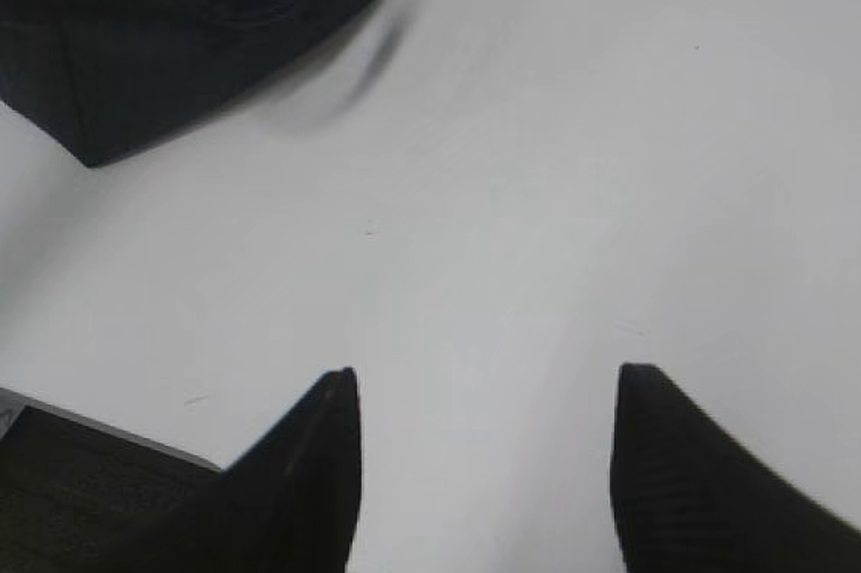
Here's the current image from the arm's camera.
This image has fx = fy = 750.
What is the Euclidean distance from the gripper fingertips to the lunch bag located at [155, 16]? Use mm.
351 mm
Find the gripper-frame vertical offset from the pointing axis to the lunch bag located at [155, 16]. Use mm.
up 28 mm
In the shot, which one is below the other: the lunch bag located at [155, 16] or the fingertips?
the fingertips
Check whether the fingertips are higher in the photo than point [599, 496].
yes
